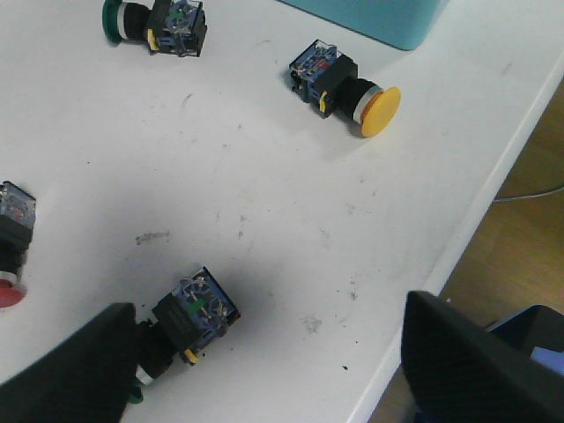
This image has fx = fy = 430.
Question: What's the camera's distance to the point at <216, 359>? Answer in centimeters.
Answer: 26 cm

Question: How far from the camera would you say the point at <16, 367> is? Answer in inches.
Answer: 11 in

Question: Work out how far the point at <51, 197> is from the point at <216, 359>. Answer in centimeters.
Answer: 17 cm

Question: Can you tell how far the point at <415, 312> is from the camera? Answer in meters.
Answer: 0.10 m

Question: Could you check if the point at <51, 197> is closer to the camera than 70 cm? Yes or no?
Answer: yes

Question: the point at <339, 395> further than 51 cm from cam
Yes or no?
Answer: no

